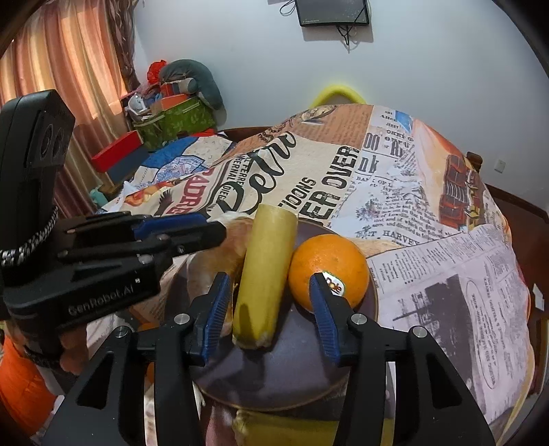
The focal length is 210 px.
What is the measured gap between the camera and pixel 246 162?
367 millimetres

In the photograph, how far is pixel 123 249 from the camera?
86mm

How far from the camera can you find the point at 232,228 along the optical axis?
0.546ft

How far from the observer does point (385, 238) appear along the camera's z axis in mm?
208

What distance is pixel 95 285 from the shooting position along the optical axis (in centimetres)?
5.9

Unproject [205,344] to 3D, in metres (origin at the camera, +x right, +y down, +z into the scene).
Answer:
(-0.022, 0.041, 0.065)

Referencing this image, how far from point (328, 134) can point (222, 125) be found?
4.792 ft

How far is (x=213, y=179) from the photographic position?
0.347m

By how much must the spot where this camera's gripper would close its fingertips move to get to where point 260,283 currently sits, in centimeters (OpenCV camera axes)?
(-0.7, 0.5, 2.5)

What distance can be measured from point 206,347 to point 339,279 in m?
0.102

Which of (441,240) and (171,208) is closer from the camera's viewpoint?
(441,240)

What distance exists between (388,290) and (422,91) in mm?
1318

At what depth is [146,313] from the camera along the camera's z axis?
0.613 ft

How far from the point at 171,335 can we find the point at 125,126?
1.930 m

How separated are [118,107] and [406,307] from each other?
2039 mm

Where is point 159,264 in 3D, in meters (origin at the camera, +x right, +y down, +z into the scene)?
(-0.051, 0.017, 0.089)

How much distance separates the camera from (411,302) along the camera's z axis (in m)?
0.154

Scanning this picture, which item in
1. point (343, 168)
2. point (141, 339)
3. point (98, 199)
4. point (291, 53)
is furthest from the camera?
point (98, 199)

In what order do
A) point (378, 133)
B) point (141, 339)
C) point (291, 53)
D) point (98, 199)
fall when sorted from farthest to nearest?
point (98, 199) > point (291, 53) > point (378, 133) > point (141, 339)

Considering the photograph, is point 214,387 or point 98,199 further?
point 98,199

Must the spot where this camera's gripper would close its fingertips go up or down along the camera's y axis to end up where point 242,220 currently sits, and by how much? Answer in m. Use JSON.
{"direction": "up", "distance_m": 0.043}

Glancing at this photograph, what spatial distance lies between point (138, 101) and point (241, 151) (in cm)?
153.5

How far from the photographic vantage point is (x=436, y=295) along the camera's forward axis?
15.0 centimetres

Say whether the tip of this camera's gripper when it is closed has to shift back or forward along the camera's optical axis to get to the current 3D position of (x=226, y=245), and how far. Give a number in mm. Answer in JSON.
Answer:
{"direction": "forward", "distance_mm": 34}

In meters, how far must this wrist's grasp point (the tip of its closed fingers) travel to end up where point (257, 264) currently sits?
0.032

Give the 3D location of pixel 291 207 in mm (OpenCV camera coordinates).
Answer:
(31, -28, 289)

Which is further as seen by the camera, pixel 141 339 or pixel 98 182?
pixel 98 182
